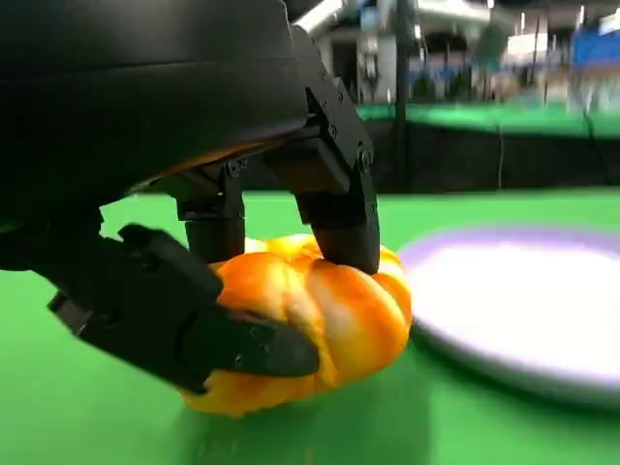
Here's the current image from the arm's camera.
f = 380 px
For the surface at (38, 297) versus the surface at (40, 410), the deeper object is the surface at (38, 297).
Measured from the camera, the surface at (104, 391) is 19.3 cm away.
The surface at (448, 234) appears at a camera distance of 31.6 cm.
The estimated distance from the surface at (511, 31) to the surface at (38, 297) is 167.6 cm.
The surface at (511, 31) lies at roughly 141.5 cm from the camera.
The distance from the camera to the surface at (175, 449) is 15.5 cm.
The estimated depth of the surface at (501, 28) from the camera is 141.6 cm.
